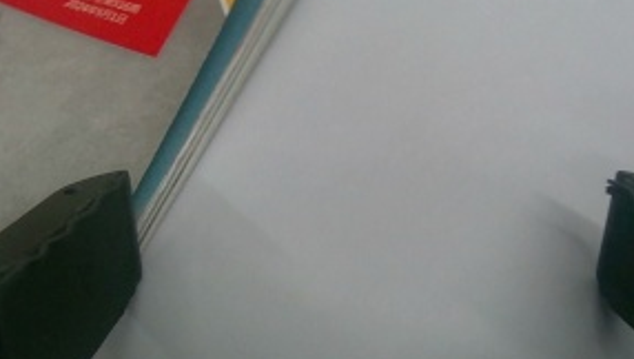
How far does the camera sit from the page block @ (222, 83) in inches?
Answer: 4.6 inches
How far does the camera sit from the surface at (360, 12) in inches?
Answer: 4.9 inches
How far does the camera sit from the surface at (256, 267) in inches?
Answer: 3.9 inches
How far does the camera sit from the surface at (462, 138) in inches?
Answer: 4.3 inches
